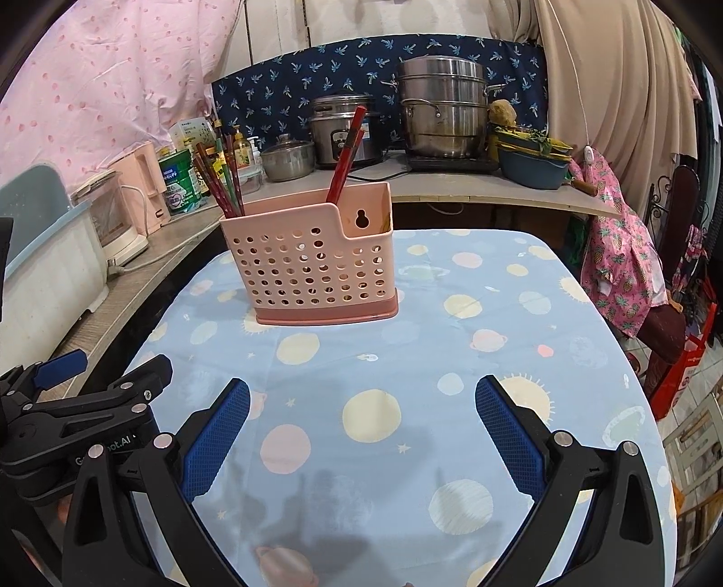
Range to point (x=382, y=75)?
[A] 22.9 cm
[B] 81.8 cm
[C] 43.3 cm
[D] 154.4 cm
B

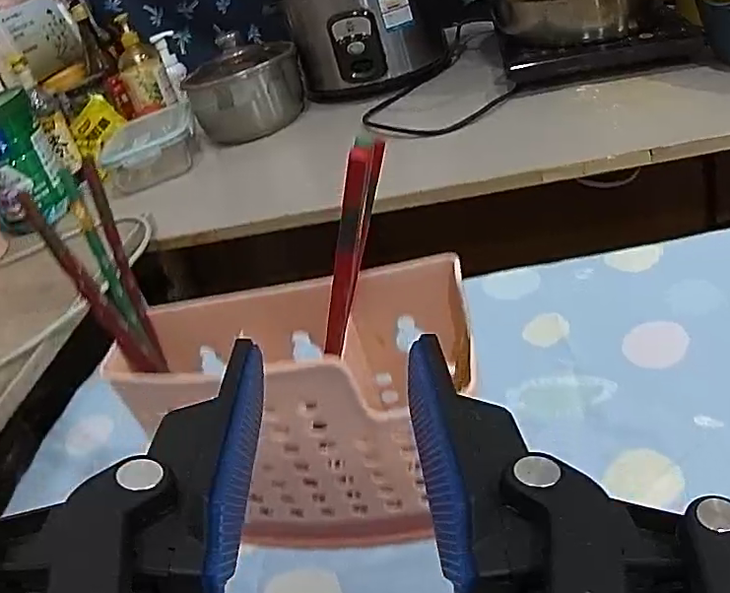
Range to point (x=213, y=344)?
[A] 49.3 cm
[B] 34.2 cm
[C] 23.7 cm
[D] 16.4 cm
B

